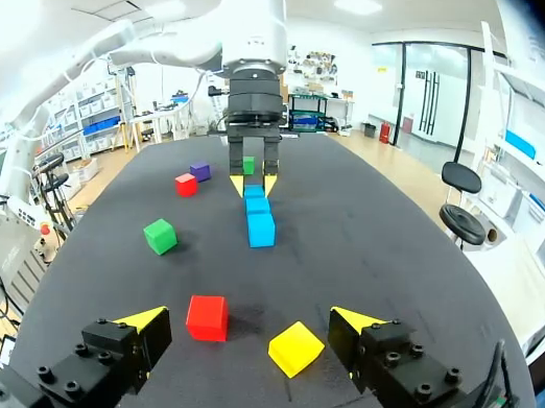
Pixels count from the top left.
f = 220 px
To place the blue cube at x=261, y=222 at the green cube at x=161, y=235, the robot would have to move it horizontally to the left in the image.
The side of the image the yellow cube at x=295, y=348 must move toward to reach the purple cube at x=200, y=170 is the left.
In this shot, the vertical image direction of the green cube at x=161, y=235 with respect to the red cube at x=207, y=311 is up.
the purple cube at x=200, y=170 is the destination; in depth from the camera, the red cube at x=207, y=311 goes farther
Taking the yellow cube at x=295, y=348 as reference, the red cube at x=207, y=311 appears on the left side in the photo.
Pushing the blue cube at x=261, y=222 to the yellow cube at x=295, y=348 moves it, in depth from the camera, closer
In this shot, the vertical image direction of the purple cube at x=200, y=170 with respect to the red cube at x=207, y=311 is up.
